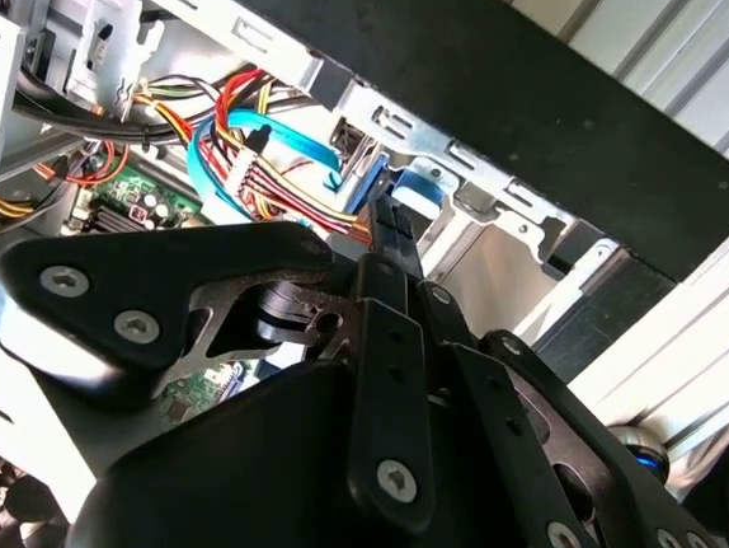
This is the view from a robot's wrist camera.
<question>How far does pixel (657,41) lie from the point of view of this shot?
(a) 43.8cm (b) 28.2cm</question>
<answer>(b)</answer>
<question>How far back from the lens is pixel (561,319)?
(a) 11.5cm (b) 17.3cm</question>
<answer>(b)</answer>
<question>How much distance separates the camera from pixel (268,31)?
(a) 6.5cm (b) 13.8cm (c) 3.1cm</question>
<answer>(b)</answer>
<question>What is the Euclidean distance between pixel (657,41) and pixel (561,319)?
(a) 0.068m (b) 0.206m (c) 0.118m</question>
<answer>(b)</answer>
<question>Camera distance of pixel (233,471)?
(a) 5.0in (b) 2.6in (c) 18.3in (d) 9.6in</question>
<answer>(b)</answer>
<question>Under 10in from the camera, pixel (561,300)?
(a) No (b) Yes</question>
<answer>(b)</answer>
